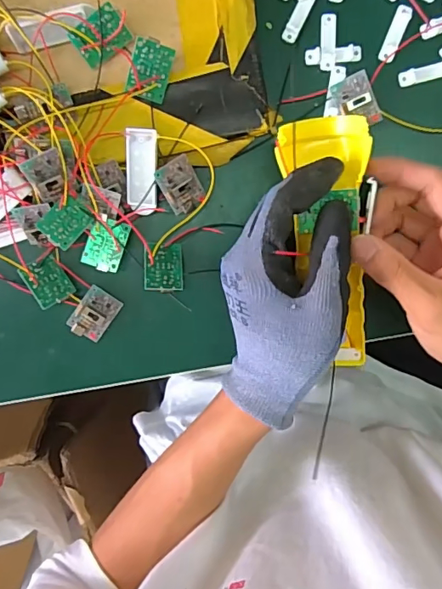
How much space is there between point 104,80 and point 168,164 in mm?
68

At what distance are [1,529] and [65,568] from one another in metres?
0.335

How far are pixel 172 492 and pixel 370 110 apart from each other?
0.289 m

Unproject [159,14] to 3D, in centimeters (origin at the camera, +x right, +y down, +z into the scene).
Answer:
(-4.1, -18.3, 30.9)

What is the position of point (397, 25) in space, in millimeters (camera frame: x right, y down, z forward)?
(118, -180, 319)

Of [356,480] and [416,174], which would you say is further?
[356,480]

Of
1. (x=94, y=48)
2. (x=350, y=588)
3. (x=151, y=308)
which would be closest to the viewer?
(x=350, y=588)

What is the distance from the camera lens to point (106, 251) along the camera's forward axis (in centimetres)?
33.6

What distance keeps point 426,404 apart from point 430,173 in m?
0.283

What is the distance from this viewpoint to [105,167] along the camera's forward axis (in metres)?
0.326

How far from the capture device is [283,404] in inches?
11.87

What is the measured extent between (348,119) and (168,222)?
0.452 feet

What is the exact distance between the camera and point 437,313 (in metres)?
0.278

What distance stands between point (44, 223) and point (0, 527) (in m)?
0.491

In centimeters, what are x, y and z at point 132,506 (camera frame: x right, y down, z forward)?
(-6.4, 15.1, 35.0)

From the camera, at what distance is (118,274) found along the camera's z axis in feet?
1.143

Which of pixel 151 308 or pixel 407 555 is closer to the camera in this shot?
pixel 407 555

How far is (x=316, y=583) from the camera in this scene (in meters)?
0.279

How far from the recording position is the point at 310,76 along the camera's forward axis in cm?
32.7

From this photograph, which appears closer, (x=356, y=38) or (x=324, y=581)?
(x=324, y=581)

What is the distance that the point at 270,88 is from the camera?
0.327 m

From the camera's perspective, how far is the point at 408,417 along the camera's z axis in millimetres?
449

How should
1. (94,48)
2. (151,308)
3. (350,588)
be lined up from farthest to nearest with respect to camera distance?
(151,308) > (94,48) > (350,588)
